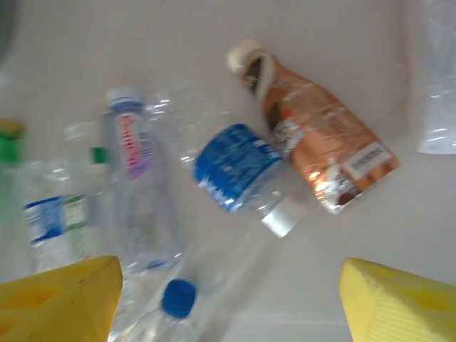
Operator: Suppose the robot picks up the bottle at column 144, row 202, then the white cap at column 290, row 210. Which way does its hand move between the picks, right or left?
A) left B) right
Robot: B
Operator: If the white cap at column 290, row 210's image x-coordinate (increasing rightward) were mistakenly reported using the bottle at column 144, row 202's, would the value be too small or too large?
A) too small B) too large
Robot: A
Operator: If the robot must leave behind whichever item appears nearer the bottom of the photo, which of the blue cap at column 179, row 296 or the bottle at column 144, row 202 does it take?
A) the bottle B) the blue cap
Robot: A
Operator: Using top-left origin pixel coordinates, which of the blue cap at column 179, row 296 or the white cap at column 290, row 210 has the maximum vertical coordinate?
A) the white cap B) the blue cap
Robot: B
